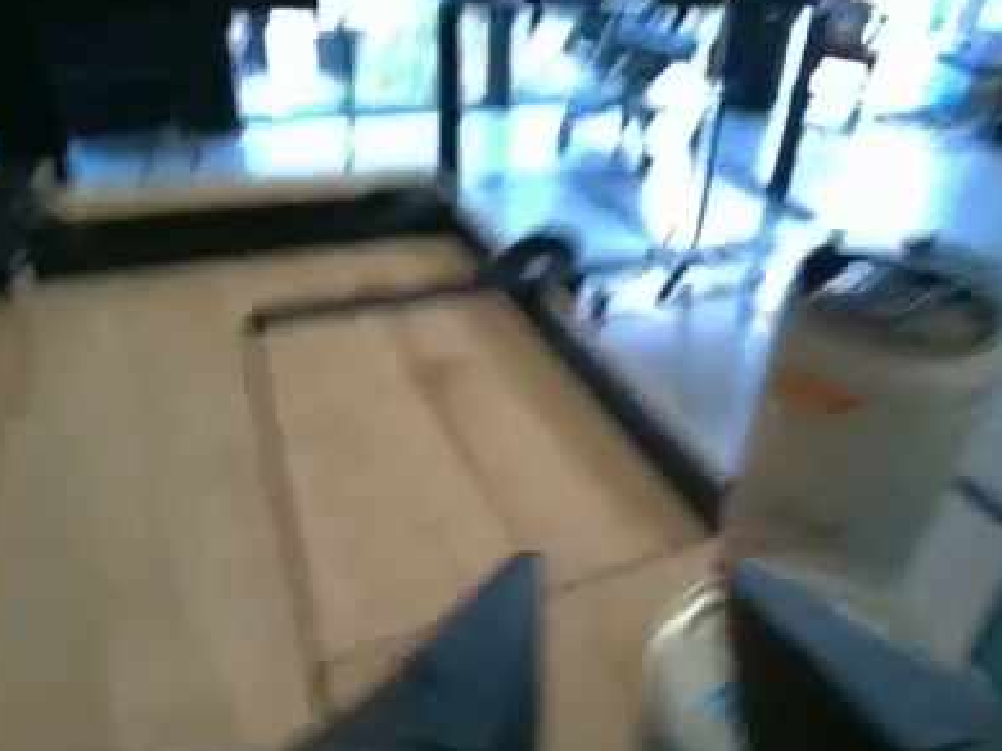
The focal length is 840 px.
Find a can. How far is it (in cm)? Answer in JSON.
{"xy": [887, 353], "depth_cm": 18.6}
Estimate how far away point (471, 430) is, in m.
0.488
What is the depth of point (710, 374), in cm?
227.7
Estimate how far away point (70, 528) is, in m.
0.396
